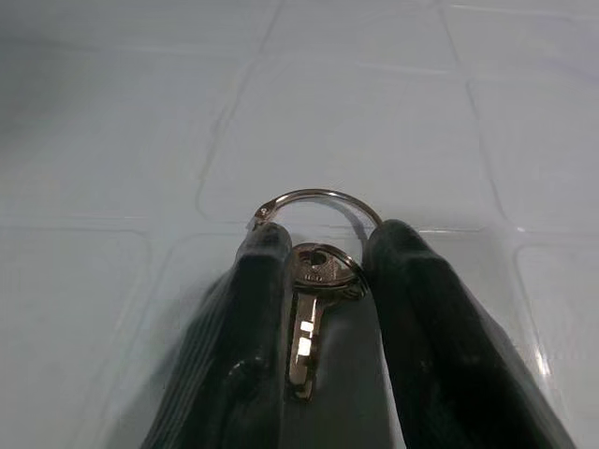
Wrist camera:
Let me know the depth of the small silver key. Give it in centimetres. Reply in plain English.
Answer: Looks like 9.9 centimeters.
Measure how far pixel 508,311 and pixel 454,153 are from each other. Give it in centimetres. Reply in plain English.
Answer: About 7.0 centimeters.
What depth does the camera see pixel 18,221 at? Give it in centimetres. Reply in plain English.
Answer: Pixel 18,221 sits about 10.9 centimeters away.
